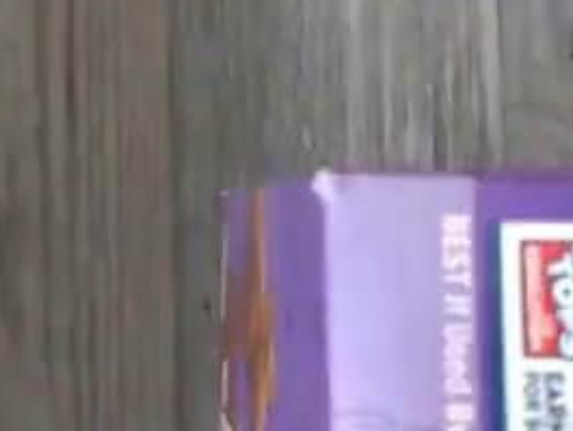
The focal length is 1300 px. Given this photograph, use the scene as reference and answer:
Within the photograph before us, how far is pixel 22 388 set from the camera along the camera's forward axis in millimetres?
593

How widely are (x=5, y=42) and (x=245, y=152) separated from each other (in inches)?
4.88

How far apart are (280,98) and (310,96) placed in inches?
0.57

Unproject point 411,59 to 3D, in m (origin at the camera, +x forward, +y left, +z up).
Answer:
(0.621, -0.059, 0.074)

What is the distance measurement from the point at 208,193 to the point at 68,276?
0.076m

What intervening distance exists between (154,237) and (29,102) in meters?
0.086

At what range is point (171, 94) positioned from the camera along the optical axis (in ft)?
1.991

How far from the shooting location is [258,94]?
0.611m

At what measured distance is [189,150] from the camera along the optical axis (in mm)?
607

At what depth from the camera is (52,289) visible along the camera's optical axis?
0.596 metres

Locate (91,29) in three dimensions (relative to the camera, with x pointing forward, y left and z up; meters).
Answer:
(0.604, 0.091, 0.087)

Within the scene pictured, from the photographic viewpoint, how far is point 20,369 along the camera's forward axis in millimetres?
593

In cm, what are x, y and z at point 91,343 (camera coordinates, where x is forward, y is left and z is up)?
(59.7, 8.9, -5.9)

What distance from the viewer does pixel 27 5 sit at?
0.600 meters

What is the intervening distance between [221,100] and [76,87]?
68 mm

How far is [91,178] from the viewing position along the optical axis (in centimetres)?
60.1

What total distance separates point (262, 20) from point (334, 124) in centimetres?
6.0

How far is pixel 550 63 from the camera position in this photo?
0.629 m
